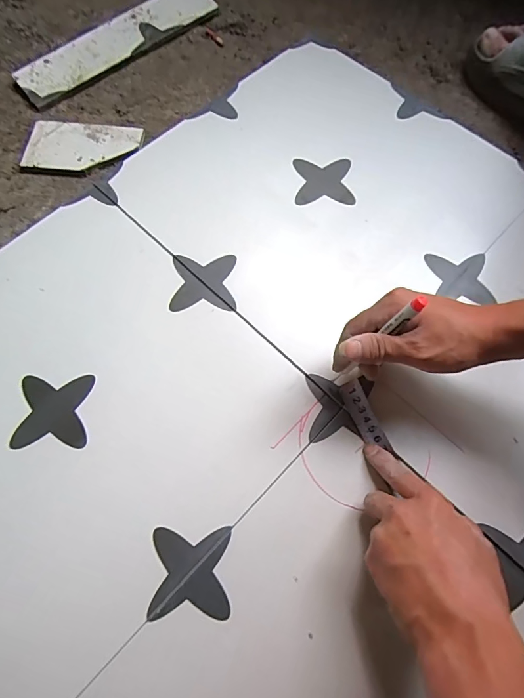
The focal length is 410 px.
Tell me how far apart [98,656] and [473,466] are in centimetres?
35.8

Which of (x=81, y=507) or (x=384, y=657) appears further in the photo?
(x=81, y=507)

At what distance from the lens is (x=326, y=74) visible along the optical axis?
0.566m

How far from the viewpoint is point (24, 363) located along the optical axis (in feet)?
1.368

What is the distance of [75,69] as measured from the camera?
565 millimetres

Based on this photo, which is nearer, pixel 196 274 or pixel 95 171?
pixel 196 274

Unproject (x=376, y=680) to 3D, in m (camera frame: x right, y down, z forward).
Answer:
(0.091, 0.263, 0.322)

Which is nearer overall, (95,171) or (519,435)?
(519,435)

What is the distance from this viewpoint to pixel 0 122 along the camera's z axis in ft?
1.783

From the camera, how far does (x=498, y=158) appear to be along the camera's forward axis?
0.526 meters

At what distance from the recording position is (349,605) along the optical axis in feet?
1.111

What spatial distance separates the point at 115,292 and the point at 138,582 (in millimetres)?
285

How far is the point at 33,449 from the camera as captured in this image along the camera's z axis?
38.3cm

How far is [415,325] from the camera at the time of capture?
1.049ft

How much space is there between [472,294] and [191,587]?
0.407 metres

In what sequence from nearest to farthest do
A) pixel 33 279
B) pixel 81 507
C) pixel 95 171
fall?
1. pixel 81 507
2. pixel 33 279
3. pixel 95 171

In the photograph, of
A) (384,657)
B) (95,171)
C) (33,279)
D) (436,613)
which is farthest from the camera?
(95,171)

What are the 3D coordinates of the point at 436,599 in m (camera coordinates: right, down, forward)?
(0.107, 0.154, 0.250)

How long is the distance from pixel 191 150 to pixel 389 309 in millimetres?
354

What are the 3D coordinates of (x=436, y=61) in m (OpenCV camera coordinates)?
(0.255, -0.419, 0.592)

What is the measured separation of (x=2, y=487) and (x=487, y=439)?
45.5 cm

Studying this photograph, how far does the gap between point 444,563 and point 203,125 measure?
0.541 meters

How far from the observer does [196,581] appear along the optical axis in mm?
344
